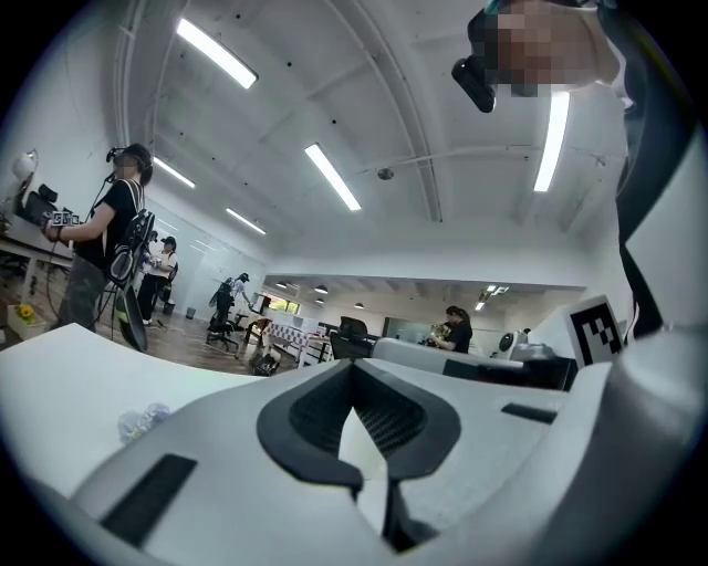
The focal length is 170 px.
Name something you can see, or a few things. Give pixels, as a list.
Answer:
- flowers [143, 420]

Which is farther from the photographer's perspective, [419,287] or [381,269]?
[419,287]

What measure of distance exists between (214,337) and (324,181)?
3.94 meters

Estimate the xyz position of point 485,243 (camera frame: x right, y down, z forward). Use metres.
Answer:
(2.437, -0.684, 2.577)

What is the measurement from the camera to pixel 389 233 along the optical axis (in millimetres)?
3687

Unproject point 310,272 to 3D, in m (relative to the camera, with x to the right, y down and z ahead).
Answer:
(-1.186, -0.233, 4.588)

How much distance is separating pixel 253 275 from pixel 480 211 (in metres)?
6.40

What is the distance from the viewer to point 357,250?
13.167 feet

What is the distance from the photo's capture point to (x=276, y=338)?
2748 millimetres

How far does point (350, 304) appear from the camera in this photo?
568.5 cm

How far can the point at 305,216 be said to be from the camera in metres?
4.57

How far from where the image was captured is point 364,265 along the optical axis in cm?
378.5

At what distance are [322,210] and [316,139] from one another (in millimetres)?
1942

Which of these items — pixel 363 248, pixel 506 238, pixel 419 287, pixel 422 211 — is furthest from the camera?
pixel 419 287

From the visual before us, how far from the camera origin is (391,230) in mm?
3703

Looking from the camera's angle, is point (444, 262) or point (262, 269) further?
point (262, 269)

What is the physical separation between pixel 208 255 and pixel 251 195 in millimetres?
2153

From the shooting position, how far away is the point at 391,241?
3.62 m
